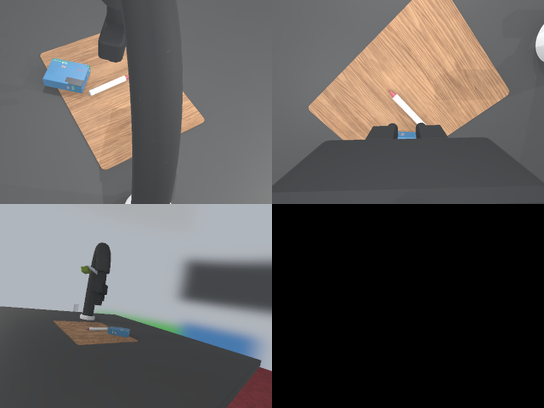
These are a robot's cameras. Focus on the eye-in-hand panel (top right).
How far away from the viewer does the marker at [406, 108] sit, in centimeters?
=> It's about 24.6 centimeters away.
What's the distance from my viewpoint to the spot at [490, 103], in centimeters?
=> I'd estimate 25.2 centimeters.
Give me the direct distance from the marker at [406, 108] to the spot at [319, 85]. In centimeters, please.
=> About 18.6 centimeters apart.
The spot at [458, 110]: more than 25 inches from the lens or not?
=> no
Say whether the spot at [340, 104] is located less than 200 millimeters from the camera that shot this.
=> no
